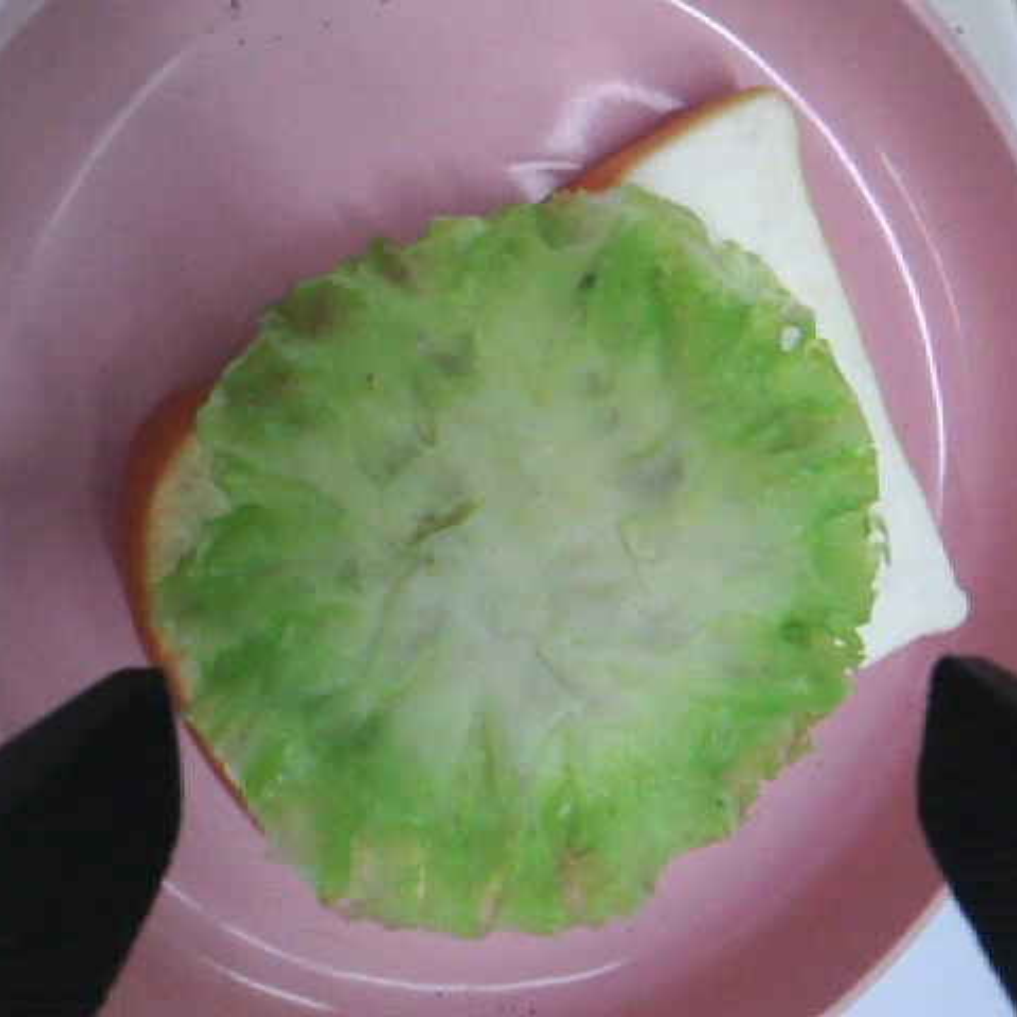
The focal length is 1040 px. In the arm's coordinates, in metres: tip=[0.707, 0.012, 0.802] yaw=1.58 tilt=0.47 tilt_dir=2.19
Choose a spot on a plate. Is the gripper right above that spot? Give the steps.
Plate: pixel (140, 168)
Going straight down, the gripper lands at: (443, 648)
Error right in the picture ≈ -0.039 m
Error up in the picture ≈ 0.069 m
Picture right, in the arm's axes = (cos(yaw), sin(yaw)) = (cos(1.58), sin(1.58)) = (-0.009, 1.000)
Picture up, in the arm's axes = (-sin(yaw), cos(yaw)) = (-1.000, -0.009)
Move = error right * picture right + error up * picture up = -0.039 * (-0.009, 1.000) + 0.069 * (-1.000, -0.009) = (-0.069, -0.040) m
Target = tip + move = (0.707, 0.012) + (-0.069, -0.040) = (0.638, -0.028) m
Distance to move = sqrt((-0.069)^2 + (-0.040)^2) = 0.080 m
Lined up (within 0.02 m)? 0.080 >= 0.02, so no
